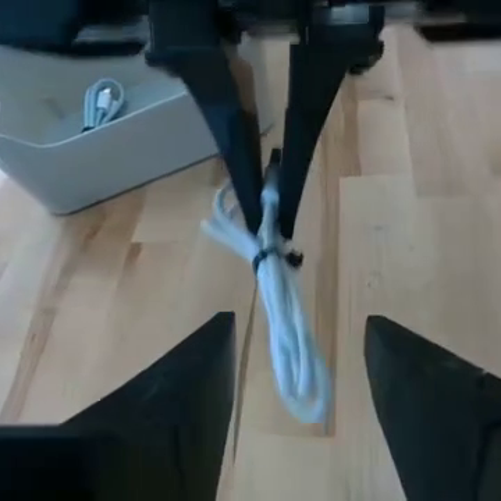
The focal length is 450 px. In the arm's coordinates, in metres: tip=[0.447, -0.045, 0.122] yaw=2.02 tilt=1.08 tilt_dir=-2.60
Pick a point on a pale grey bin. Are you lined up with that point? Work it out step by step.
Pale grey bin: at (75, 167)
Going straight down, the gripper lands at: (329, 465)
Offset right in the picture: about -0.139 m
Offset up in the picture: about 0.172 m
Picture right, in the arm's axes = (cos(yaw), sin(yaw)) = (cos(2.02), sin(2.02)) = (-0.434, 0.901)
Picture up, in the arm's axes = (-sin(yaw), cos(yaw)) = (-0.901, -0.434)
Move = offset right * picture right + offset up * picture up = -0.139 * (-0.434, 0.901) + 0.172 * (-0.901, -0.434) = (-0.095, -0.200) m
New position = tip + move = (0.447, -0.045) + (-0.095, -0.200) = (0.352, -0.245) m
Distance to move = sqrt((-0.095)^2 + (-0.200)^2) = 0.221 m
Lined up (within 0.02 m)? 0.221 >= 0.02, so no
